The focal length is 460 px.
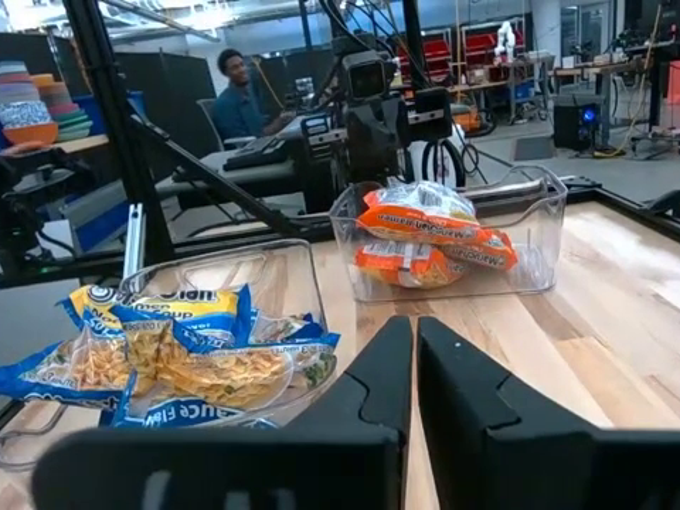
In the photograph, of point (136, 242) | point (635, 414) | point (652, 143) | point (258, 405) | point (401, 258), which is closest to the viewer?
point (258, 405)

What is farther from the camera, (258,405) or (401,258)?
(401,258)

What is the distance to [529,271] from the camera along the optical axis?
0.490m

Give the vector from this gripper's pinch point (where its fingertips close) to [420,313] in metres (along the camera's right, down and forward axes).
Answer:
(0.069, 0.044, 0.385)

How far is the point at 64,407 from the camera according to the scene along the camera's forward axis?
16.71 inches

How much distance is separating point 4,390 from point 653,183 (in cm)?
451.2

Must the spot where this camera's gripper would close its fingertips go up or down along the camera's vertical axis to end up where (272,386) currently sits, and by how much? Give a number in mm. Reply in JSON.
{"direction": "down", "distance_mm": 51}

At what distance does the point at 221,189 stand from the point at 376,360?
0.705 m

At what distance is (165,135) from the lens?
0.722m

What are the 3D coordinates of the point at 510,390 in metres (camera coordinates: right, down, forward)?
(0.026, 0.020, 0.068)

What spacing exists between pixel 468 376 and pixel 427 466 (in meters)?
0.247

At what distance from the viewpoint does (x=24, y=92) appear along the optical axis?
71.54 inches

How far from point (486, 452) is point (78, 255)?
87.8 cm

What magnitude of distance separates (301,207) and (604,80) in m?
5.147

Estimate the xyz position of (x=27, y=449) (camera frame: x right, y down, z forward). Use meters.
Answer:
(-0.247, 0.155, 0.380)

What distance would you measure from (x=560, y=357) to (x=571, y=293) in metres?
0.123

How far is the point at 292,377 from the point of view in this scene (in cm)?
25.9

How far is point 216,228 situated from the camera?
92.0 centimetres

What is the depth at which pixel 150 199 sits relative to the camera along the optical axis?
29.10 inches

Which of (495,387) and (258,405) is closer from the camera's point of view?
(495,387)

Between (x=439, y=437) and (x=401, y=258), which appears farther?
(x=401, y=258)

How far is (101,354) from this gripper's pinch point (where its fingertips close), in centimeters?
25.1

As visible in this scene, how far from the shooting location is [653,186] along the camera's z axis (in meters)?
3.633

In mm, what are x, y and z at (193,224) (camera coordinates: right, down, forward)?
(-289, -60, 942)

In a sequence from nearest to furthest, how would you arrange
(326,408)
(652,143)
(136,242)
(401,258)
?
1. (326,408)
2. (401,258)
3. (136,242)
4. (652,143)

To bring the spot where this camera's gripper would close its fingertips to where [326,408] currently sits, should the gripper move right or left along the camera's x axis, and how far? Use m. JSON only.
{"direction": "left", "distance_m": 0.020}

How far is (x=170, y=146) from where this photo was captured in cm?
72.7
